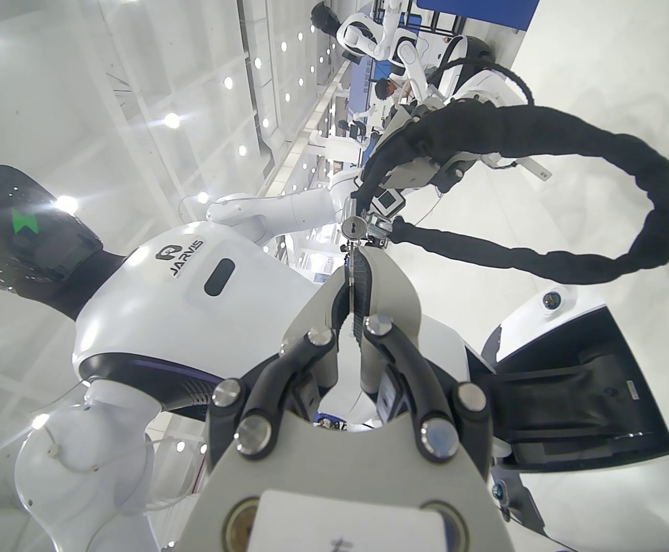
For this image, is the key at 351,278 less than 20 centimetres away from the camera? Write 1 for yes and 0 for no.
1
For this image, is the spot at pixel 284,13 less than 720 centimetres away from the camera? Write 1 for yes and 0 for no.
1
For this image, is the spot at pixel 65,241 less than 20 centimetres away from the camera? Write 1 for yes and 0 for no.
0
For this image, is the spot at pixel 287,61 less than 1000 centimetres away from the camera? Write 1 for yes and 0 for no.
1
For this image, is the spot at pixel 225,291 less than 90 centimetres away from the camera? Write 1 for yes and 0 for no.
1
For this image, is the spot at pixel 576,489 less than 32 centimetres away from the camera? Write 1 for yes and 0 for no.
0
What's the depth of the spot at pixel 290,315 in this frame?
Approx. 44.3 centimetres
